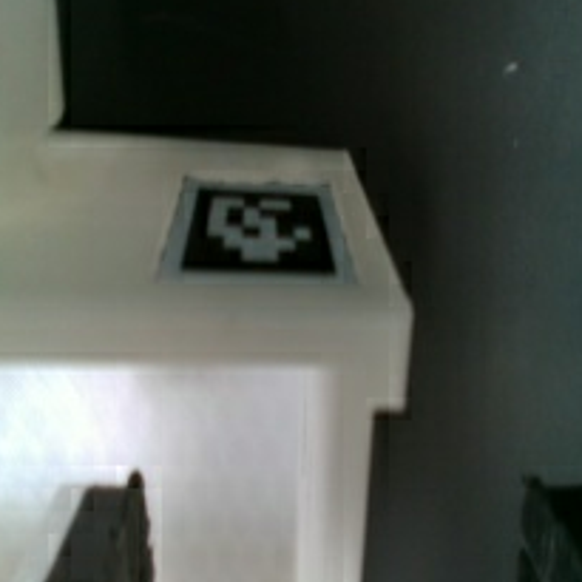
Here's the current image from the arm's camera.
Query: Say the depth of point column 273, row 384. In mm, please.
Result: around 102 millimetres
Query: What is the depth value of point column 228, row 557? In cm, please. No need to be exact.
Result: around 11 centimetres
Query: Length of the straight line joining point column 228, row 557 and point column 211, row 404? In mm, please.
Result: around 25 millimetres
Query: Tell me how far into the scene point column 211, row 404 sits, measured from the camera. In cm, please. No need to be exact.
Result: around 10 centimetres
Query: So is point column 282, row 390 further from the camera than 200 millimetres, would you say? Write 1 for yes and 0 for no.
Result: 0
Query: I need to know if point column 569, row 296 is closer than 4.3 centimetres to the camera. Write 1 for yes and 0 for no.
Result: 0
